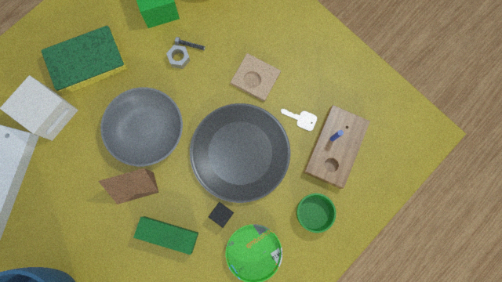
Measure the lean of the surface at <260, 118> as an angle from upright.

~71 deg.

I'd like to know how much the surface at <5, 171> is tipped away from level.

~0 deg.

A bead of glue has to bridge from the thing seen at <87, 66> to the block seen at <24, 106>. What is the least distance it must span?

~0.5 cm.

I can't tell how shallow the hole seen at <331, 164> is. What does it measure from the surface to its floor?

~1.6 cm.

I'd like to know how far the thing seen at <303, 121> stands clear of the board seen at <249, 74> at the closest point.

~3.1 cm.

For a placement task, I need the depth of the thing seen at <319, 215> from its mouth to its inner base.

~2.6 cm.

